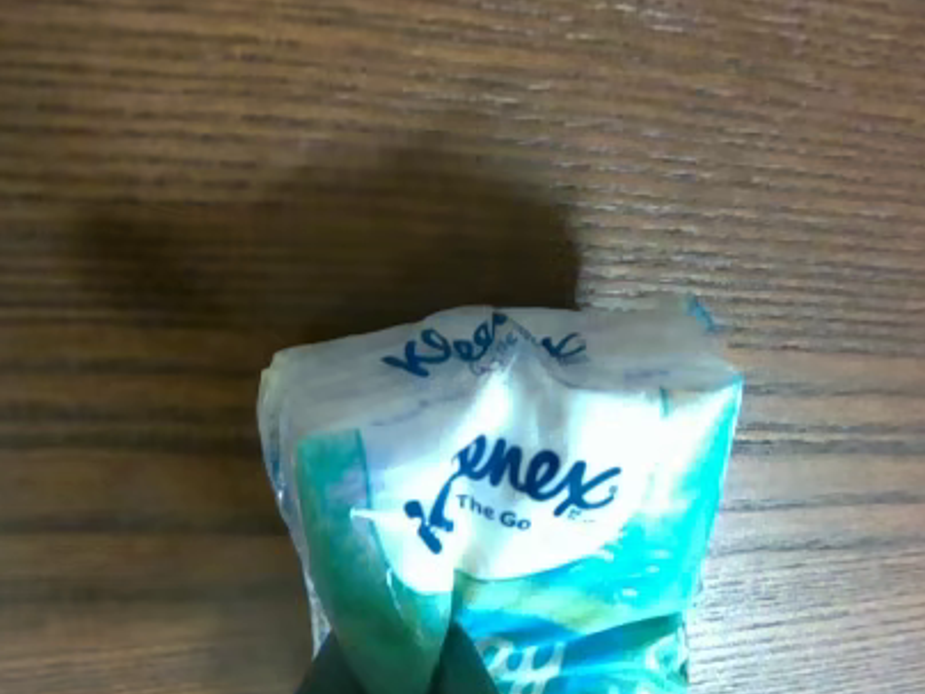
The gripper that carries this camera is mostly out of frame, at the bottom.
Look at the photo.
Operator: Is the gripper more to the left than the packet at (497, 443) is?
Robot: yes
